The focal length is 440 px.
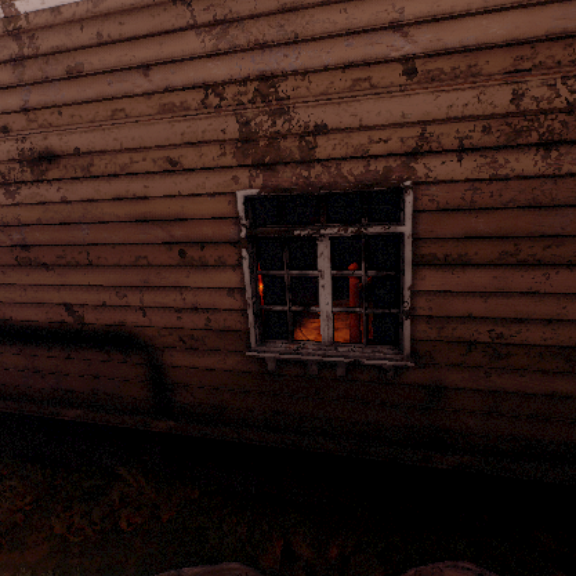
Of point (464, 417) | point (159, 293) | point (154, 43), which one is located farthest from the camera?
point (159, 293)

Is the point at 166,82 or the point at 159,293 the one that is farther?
the point at 159,293

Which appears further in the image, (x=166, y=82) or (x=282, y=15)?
(x=166, y=82)

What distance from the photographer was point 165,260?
412 cm

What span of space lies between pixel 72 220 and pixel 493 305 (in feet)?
12.7

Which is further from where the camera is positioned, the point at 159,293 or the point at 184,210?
the point at 159,293

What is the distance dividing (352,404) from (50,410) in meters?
3.49

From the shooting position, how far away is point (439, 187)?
11.0 feet

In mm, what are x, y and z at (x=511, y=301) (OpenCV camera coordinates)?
(1705, 101, 3486)

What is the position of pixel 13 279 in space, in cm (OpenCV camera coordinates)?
(-301, -10, 467)

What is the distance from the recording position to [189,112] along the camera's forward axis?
365cm

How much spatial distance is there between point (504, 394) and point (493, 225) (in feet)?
4.62

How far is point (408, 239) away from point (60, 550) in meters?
4.49

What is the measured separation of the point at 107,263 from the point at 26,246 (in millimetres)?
989

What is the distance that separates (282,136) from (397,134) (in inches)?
34.7

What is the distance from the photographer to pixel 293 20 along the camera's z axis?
3.25m

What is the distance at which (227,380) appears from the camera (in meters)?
4.37

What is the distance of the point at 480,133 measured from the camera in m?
3.18

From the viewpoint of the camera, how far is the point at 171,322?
14.2 feet

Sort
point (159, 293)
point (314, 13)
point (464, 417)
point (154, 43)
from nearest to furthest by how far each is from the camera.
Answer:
1. point (314, 13)
2. point (154, 43)
3. point (464, 417)
4. point (159, 293)

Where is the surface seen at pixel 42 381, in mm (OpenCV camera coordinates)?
(-2887, 1094, 5034)

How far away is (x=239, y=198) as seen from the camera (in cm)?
372

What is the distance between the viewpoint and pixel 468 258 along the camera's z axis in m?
3.46
